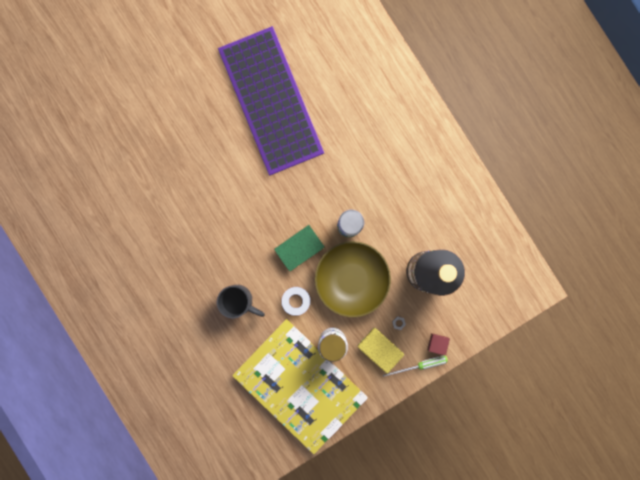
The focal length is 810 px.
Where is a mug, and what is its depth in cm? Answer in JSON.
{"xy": [236, 302], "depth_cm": 175.1}
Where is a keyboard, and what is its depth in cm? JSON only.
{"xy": [271, 100], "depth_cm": 175.3}
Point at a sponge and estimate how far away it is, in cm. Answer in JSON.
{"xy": [299, 248], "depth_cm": 172.8}
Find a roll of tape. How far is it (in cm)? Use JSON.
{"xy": [300, 293], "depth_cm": 173.6}
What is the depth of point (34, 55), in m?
1.772
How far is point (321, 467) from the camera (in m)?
2.671
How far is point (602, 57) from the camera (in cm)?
270.4
